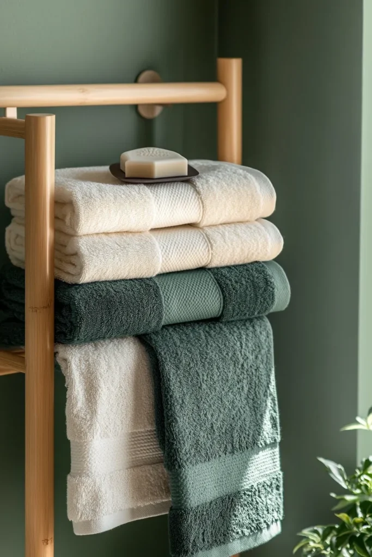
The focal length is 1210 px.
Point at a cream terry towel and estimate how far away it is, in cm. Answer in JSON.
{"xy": [153, 251], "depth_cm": 144.3}
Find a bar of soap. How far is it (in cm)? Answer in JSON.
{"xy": [153, 163], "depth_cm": 148.1}
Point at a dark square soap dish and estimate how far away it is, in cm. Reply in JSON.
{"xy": [150, 180], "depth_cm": 147.7}
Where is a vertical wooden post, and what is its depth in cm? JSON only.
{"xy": [230, 110], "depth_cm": 169.6}
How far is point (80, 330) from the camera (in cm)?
139.0
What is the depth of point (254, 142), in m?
1.785
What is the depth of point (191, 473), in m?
1.473
